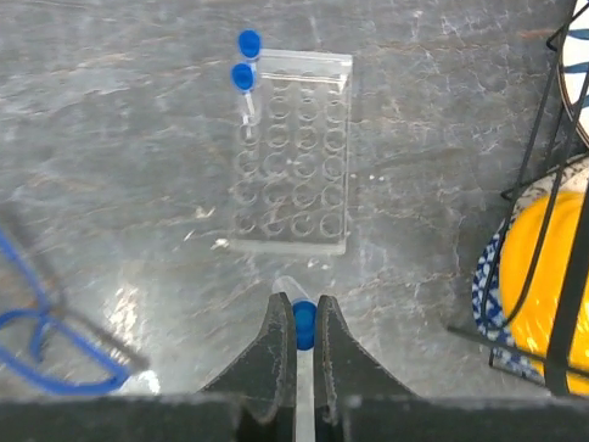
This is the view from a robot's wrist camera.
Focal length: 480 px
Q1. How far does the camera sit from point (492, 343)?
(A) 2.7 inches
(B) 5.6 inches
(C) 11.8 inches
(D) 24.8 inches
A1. (C)

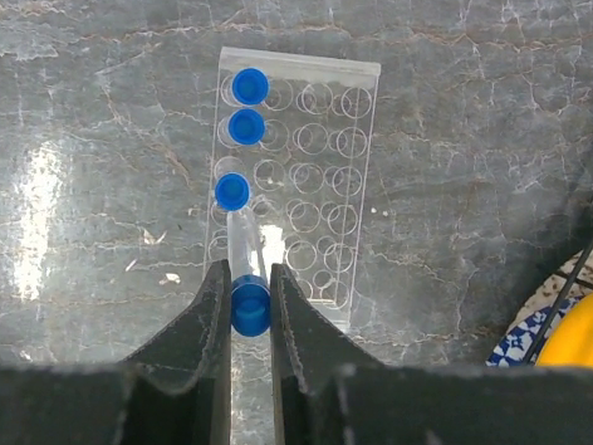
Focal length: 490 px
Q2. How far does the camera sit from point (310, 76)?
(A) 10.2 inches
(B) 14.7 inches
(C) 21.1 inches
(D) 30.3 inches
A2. (A)

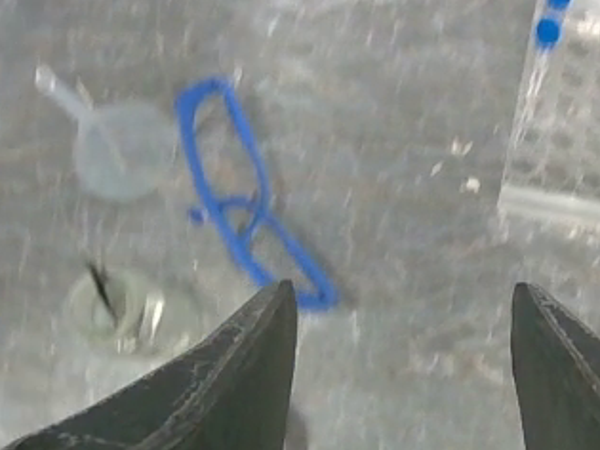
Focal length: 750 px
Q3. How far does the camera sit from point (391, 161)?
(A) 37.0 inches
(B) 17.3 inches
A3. (B)

